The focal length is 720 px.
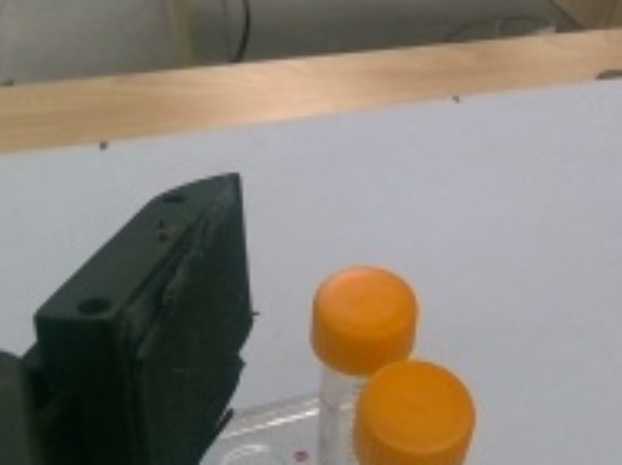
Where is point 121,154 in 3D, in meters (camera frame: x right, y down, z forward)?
(-0.092, -0.039, 0.379)

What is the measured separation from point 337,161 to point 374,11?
176.1 cm

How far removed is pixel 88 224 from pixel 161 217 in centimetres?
26.8

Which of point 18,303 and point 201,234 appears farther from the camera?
point 18,303

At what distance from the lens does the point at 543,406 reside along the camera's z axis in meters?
0.27

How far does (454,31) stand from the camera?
196.3cm

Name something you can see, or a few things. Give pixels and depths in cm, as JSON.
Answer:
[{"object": "tubes", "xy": [387, 376], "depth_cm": 13.0}]

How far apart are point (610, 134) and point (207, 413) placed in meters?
0.38

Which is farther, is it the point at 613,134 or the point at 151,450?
the point at 613,134

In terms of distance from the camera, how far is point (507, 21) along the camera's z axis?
6.647 ft

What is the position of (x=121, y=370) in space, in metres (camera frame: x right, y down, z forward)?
(-0.016, 0.012, 0.068)

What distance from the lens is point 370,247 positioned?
33.1cm

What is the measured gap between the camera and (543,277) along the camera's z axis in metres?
0.32

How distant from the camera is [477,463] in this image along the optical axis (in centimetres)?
24.9

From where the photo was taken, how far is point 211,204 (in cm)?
8.8

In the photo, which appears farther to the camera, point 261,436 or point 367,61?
point 367,61

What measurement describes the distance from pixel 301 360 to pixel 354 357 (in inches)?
5.74

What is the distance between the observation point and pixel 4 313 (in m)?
0.30
